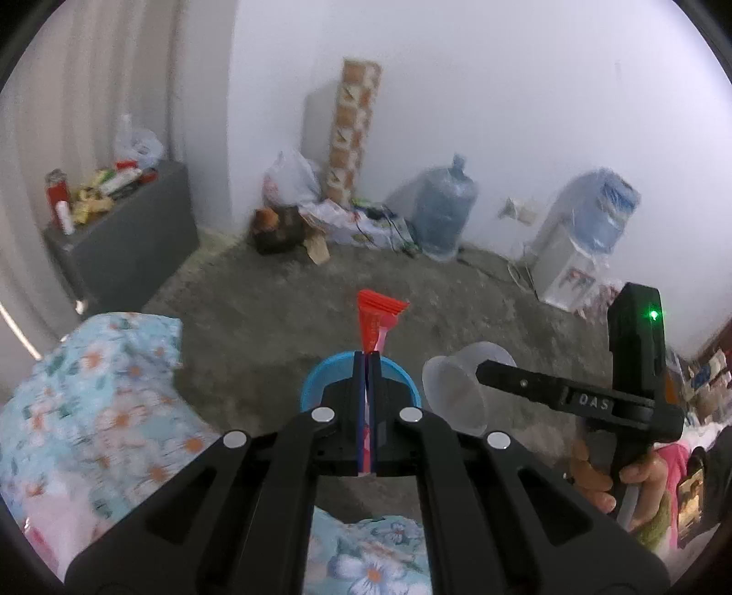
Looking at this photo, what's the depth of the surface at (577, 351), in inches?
41.5 in.
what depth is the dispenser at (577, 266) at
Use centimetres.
105.7 cm.
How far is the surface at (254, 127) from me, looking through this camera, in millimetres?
929 mm.
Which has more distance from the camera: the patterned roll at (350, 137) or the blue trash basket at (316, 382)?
The patterned roll.
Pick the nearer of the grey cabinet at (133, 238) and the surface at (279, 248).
The grey cabinet at (133, 238).
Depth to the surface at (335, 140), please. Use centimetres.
109.3 cm.
